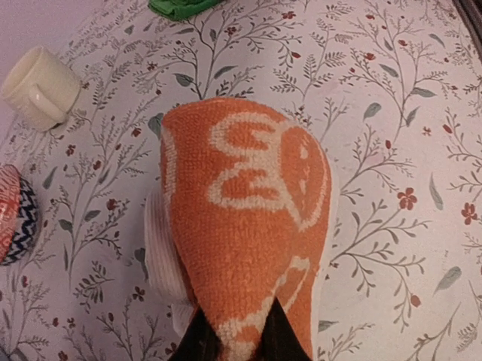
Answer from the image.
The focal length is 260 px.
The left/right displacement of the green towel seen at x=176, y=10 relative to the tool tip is 0.087 m to the left.
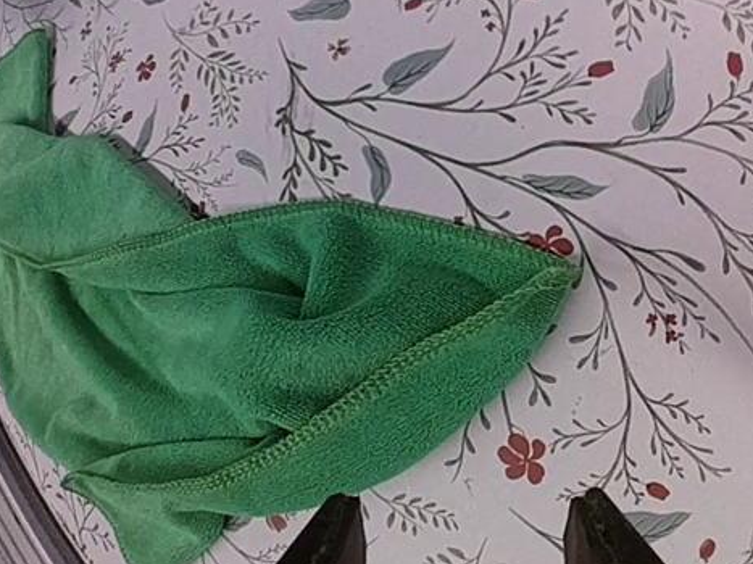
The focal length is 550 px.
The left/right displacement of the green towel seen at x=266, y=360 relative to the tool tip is 0.070 m to the left.
